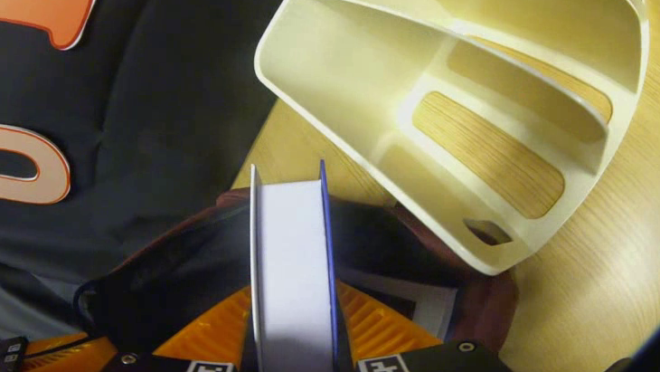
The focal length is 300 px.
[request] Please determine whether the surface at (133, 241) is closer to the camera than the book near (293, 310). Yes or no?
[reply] no
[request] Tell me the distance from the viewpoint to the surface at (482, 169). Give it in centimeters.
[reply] ~22.8 cm
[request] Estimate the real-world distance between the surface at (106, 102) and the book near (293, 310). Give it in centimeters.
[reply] ~42.9 cm
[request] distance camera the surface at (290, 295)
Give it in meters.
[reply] ~0.118 m
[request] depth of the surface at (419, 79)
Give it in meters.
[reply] ~0.278 m
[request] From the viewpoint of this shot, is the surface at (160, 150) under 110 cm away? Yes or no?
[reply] yes
